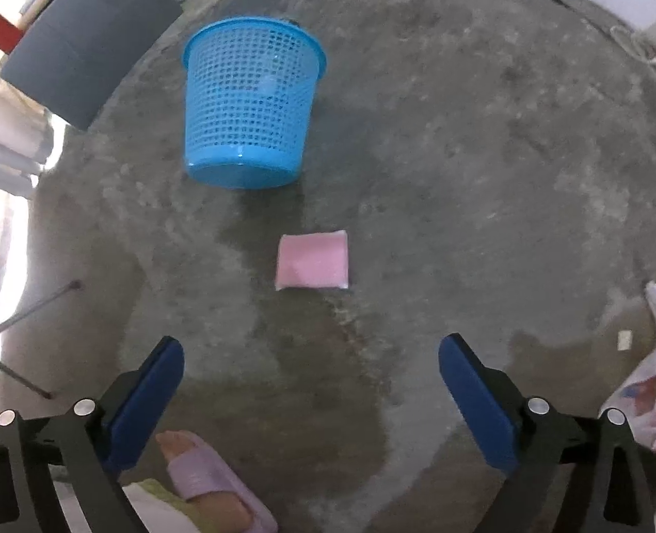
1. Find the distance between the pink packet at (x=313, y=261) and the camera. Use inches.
18.3 inches
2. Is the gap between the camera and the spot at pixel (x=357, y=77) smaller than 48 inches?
yes
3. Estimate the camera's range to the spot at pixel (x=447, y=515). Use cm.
36.2 centimeters
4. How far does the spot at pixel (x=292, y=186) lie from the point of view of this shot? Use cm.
50.2 centimeters
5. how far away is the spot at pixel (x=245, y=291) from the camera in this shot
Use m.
0.480 meters
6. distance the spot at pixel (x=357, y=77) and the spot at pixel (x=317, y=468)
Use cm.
66.6 centimeters
